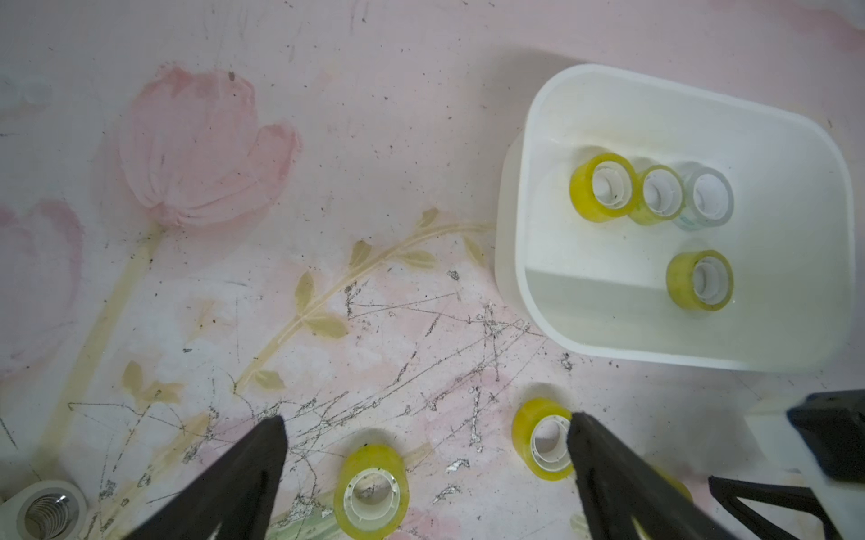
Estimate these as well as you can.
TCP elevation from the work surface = 126 mm
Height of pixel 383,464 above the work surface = 15 mm
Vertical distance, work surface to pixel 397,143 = 0 mm
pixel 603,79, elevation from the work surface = 63 mm
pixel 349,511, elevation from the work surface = 18 mm
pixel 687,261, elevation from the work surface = 16 mm
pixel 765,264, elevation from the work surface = 20 mm
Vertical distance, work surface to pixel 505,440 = 0 mm
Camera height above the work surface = 224 mm
